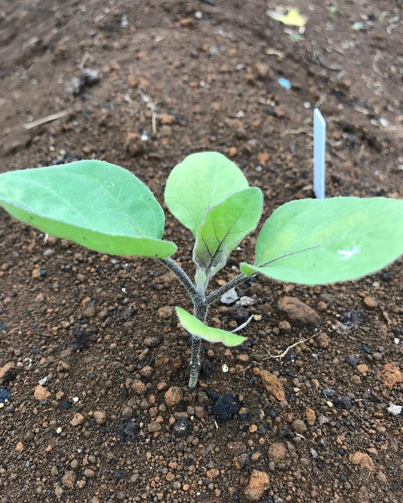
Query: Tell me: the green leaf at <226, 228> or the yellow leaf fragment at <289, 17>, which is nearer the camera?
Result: Looking at the green leaf at <226, 228> and the yellow leaf fragment at <289, 17>, what sits nearer the lens is the green leaf.
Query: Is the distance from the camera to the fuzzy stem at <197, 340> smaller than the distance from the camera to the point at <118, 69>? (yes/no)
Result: yes
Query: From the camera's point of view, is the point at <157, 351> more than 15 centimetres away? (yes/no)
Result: yes
